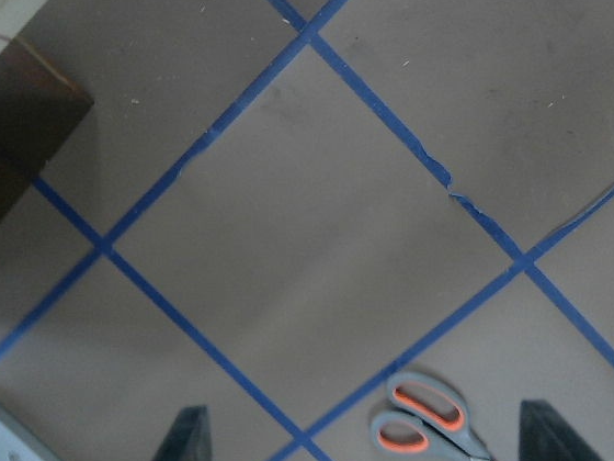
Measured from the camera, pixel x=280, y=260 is 0.412 m away.
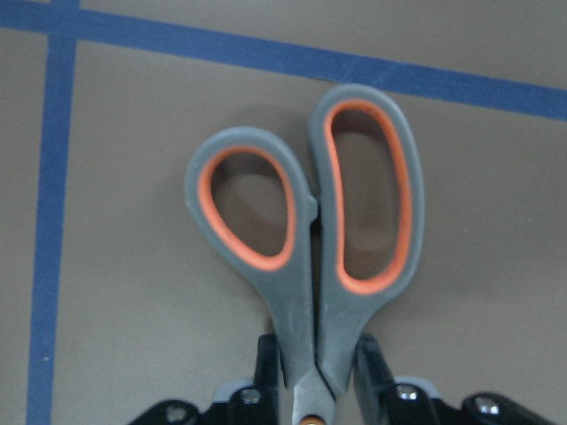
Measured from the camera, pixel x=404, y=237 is 0.139 m away.
